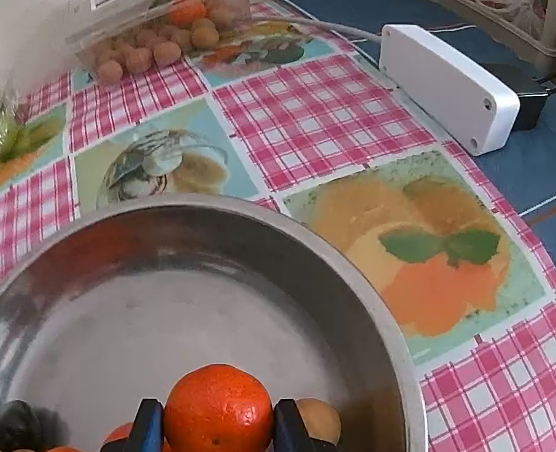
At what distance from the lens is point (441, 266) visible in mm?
182

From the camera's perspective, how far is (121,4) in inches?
10.72

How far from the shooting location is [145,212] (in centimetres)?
18.1

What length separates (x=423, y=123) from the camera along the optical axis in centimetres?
24.9

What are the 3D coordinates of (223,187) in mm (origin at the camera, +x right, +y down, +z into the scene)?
(-33, -24, 228)

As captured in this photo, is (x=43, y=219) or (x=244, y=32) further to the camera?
(x=244, y=32)

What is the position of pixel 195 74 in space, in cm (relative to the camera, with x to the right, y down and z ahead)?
(-6.6, -13.6, 30.7)

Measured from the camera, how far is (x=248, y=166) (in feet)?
0.776

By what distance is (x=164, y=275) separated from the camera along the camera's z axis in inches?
7.47

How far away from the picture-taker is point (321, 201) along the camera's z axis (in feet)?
0.698

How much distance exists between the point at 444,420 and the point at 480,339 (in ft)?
0.143

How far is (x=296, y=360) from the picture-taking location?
15.8 cm

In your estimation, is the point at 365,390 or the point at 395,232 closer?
the point at 365,390

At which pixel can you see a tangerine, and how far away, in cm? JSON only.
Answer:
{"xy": [217, 418], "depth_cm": 10.0}

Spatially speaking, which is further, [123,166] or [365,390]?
[123,166]

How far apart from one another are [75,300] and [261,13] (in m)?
0.372

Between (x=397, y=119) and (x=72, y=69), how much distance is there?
1.216 ft

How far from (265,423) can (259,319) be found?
7.0 cm
